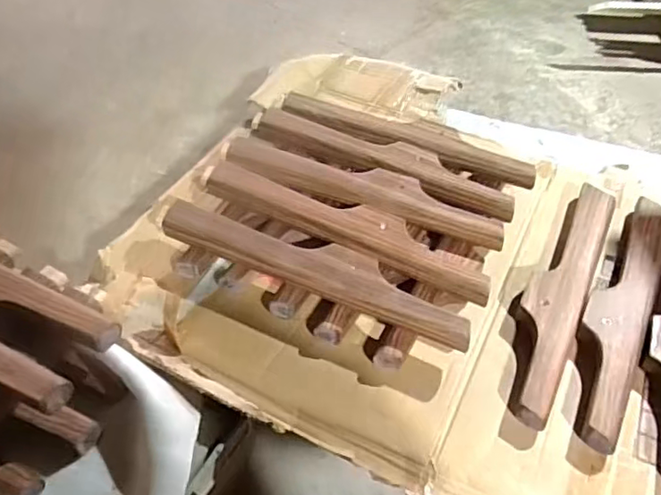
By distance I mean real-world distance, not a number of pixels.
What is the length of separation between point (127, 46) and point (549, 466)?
1897mm

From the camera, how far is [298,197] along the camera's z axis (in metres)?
1.09

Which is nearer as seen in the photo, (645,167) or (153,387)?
(153,387)

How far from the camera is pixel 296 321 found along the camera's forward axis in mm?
963

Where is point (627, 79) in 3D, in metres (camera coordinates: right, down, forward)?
(1.031, -0.585, 2.031)

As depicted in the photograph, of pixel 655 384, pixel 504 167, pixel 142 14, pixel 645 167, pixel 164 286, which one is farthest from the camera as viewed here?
pixel 142 14

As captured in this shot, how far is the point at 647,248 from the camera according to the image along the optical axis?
1.07 metres

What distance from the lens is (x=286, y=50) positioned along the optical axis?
2.15 m

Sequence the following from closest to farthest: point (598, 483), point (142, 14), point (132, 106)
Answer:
point (598, 483) → point (132, 106) → point (142, 14)

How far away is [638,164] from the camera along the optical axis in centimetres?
135.4

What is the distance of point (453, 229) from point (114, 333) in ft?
1.91

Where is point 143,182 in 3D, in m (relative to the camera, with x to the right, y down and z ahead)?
(-0.484, -0.168, 1.511)

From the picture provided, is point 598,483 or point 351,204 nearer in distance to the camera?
point 598,483

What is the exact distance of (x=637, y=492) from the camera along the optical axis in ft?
2.56

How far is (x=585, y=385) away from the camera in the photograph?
897mm

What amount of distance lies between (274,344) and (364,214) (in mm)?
291

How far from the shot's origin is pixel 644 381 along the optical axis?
2.947 ft

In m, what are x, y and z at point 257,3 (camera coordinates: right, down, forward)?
(-0.300, -1.000, 2.387)

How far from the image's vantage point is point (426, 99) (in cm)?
150.0

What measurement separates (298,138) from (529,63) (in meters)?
1.22

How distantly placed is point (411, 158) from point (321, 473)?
625 millimetres

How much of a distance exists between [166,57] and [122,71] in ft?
0.54

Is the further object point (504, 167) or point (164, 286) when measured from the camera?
point (504, 167)
